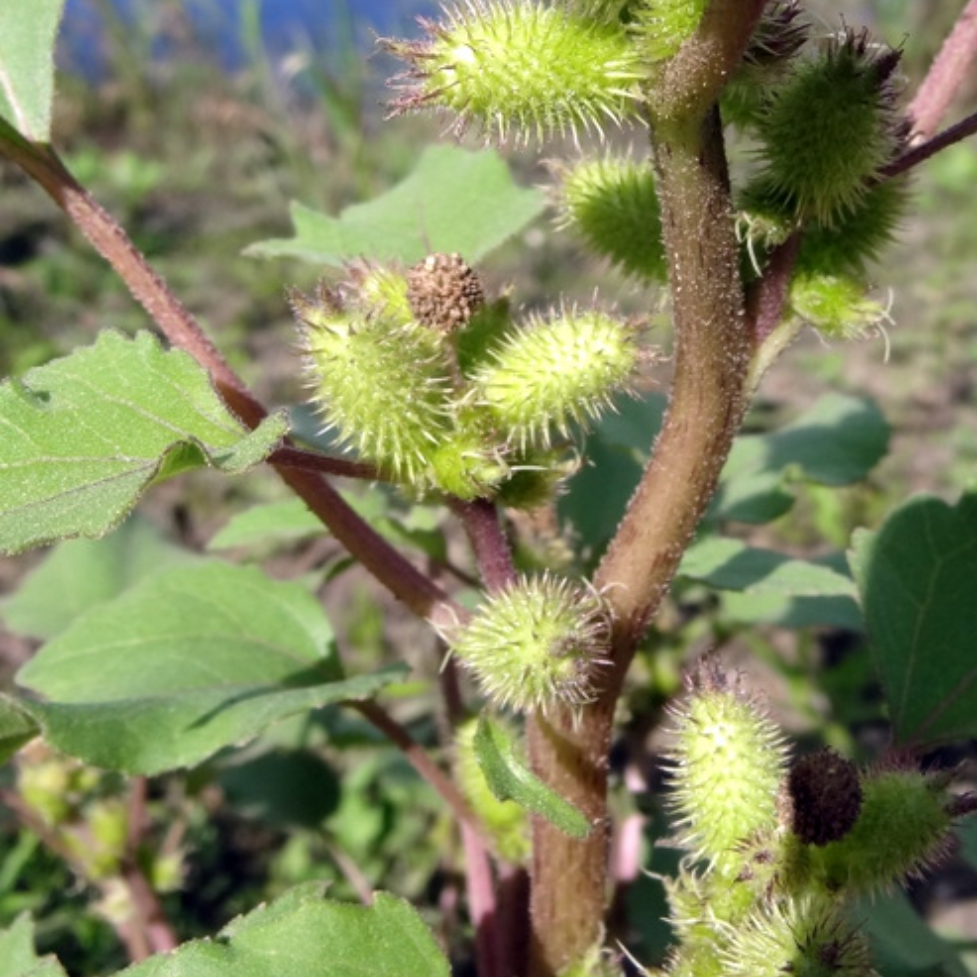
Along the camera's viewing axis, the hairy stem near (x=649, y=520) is 7.4in out.
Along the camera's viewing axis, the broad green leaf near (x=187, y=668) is 9.0in out.
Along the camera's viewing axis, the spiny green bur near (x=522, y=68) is 6.6in out.
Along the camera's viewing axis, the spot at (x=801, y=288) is 7.3in out.
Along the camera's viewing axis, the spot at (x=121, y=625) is 9.2in out.
